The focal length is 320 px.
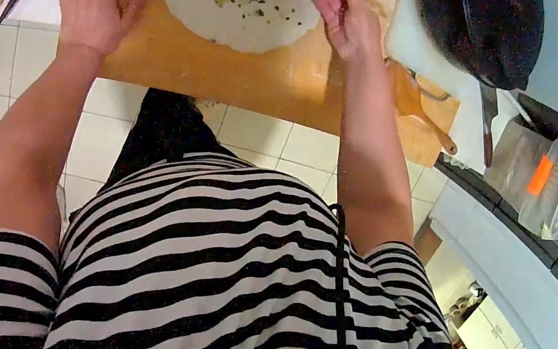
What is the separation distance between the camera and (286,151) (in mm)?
1465

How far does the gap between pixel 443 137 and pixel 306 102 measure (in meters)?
0.351

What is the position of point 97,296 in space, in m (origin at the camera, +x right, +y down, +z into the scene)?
(-0.093, 0.066, 0.141)

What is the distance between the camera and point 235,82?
18.09 inches

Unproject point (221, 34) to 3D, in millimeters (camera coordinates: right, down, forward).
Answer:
(-72, -197, 417)

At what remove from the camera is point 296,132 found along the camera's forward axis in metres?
1.431

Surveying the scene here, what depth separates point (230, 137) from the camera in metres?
1.292

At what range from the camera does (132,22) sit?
14.04 inches

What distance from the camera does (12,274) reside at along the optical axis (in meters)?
0.132

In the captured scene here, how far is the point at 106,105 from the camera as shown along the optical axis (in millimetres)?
1018

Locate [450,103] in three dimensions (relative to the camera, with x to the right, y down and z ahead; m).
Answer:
(0.367, -0.144, 0.592)

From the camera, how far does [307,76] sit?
1.598 feet

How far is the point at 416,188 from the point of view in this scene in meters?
1.787
